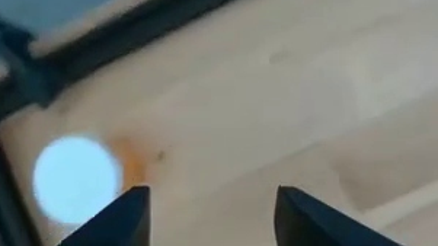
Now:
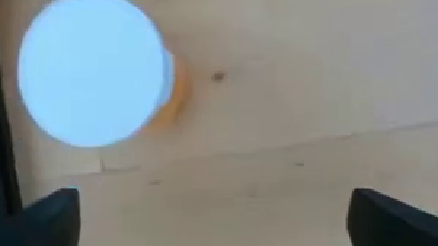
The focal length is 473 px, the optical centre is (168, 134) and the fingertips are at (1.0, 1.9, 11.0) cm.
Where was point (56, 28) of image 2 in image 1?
[51, 151]
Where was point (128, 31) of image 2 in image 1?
[94, 143]
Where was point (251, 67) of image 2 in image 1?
[179, 144]
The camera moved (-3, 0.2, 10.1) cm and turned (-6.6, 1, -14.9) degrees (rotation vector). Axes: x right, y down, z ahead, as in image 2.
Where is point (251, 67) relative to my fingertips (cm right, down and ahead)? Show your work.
In image 1: (179, 144)
Lens distortion: small
With the camera's turn undone = (179, 144) rotated by (6.6, -1, 14.9) degrees = (175, 91)
Shift in x = 175 - 251 = -76 px
Pixels from centre = 175 - 168 = 7 px
Depth = (focal length * move right - pixels from centre * move ahead) / shift = (473 * (-3) - 7 * 10.1) / (-76) = (-1419 - 70.7) / (-76) = -1489.7 / (-76) = 19.6 cm
Right of the camera = (x - centre x) * depth / focal length = (251 - 168) * 19.6 / 473 = 3.4 cm
Down from the camera = (y - centre y) * depth / focal length = (67 - 134) * 19.6 / 473 = -2.8 cm
Offset = (right, down, depth) - fingertips = (3.4, -2.8, 19.6) - (1.0, 1.9, 11.0) = (2.4, -4.7, 8.6) cm
Would closing now pinch that exact spot? no
